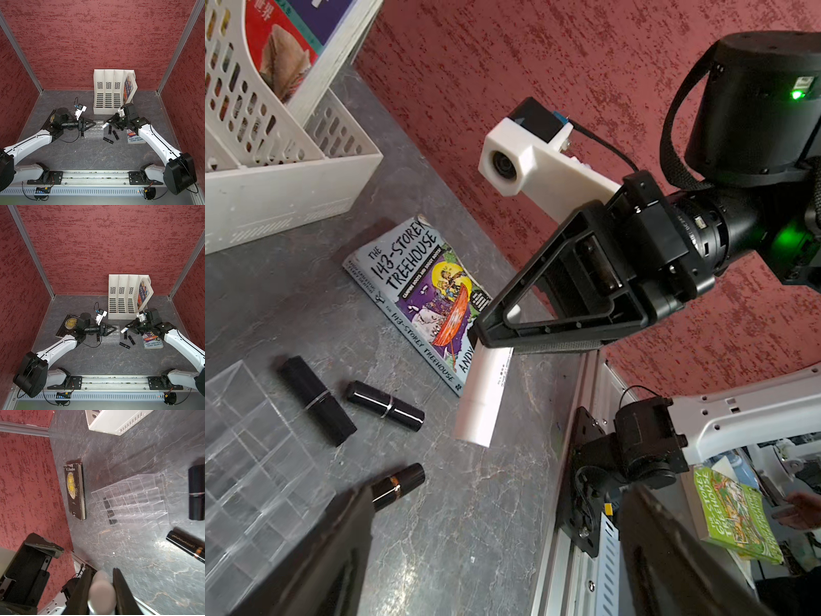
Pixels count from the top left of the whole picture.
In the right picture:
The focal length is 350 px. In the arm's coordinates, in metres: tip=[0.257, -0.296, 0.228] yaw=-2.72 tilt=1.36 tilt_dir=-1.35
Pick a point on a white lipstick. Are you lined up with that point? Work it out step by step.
White lipstick: pixel (484, 395)
Going straight down, the gripper lands at: (248, 608)
Gap right in the image ≈ 0.021 m
Gap up in the image ≈ 0.056 m
Image right, in the arm's axes = (cos(yaw), sin(yaw)) = (cos(-2.72), sin(-2.72)) = (-0.912, -0.409)
Image up, in the arm's axes = (-sin(yaw), cos(yaw)) = (0.409, -0.912)
Move = gap right × image right + gap up × image up = 0.021 × (-0.912, -0.409) + 0.056 × (0.409, -0.912) = (0.004, -0.060) m
Goal = tip + move = (0.257, -0.296) + (0.004, -0.060) = (0.261, -0.356) m
Distance to move = √(0.004² + (-0.060)²) = 0.060 m
Lined up (within 0.02 m)? 0.060 ≥ 0.02, so no
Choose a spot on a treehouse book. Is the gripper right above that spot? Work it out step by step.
Treehouse book: pixel (428, 288)
Going straight down, the gripper lands at: (248, 608)
Gap right in the image ≈ 0.056 m
Gap up in the image ≈ 0.289 m
Image right, in the arm's axes = (cos(yaw), sin(yaw)) = (cos(-2.72), sin(-2.72)) = (-0.912, -0.409)
Image up, in the arm's axes = (-sin(yaw), cos(yaw)) = (0.409, -0.912)
Move = gap right × image right + gap up × image up = 0.056 × (-0.912, -0.409) + 0.289 × (0.409, -0.912) = (0.067, -0.286) m
Goal = tip + move = (0.257, -0.296) + (0.067, -0.286) = (0.324, -0.582) m
Distance to move = √(0.067² + (-0.286)²) = 0.294 m
Lined up (within 0.02 m)? 0.294 ≥ 0.02, so no
